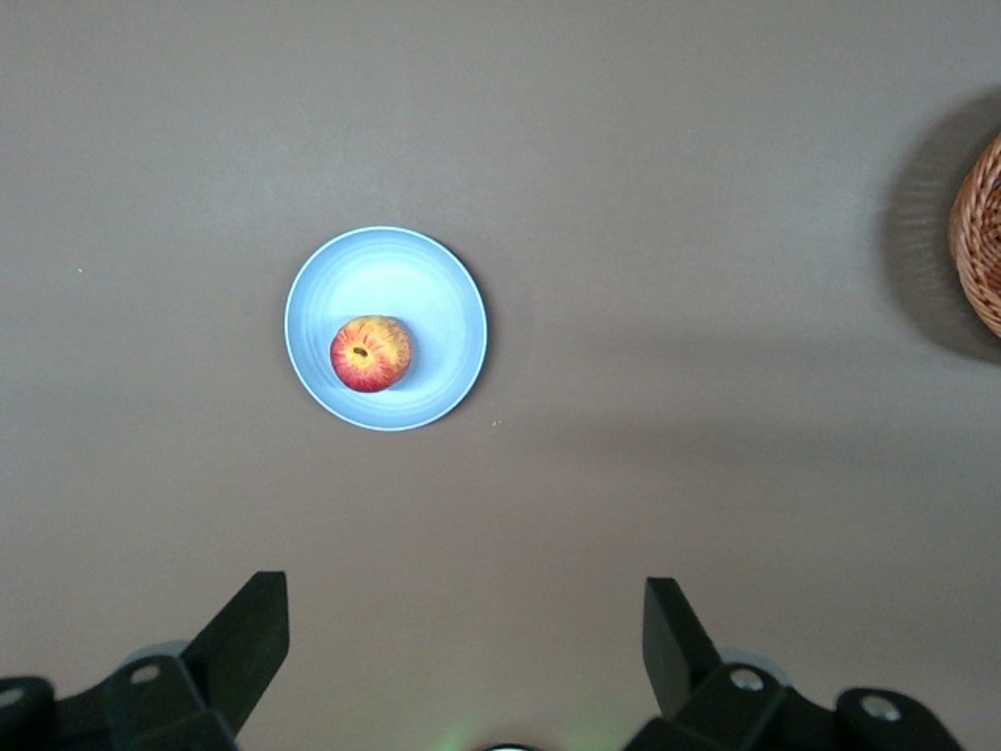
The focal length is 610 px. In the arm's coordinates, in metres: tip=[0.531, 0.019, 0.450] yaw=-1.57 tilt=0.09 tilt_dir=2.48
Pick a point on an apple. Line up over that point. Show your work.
Apple: at (369, 348)
Spot straight below the gripper: (519, 372)
Gap right in the image ≈ -0.134 m
Gap up in the image ≈ 0.033 m
Image right, in the arm's axes = (cos(yaw), sin(yaw)) = (cos(-1.57), sin(-1.57)) = (0.001, -1.000)
Image up, in the arm's axes = (-sin(yaw), cos(yaw)) = (1.000, 0.001)
Move = gap right · image right + gap up · image up = -0.134 · (0.001, -1.000) + 0.033 · (1.000, 0.001) = (0.033, 0.134) m
Target = tip + move = (0.531, 0.019) + (0.033, 0.134) = (0.564, 0.153) m
Distance to move = √(0.033² + 0.134²) = 0.138 m
Lined up already (within 0.02 m)? 0.138 ≥ 0.02, so no
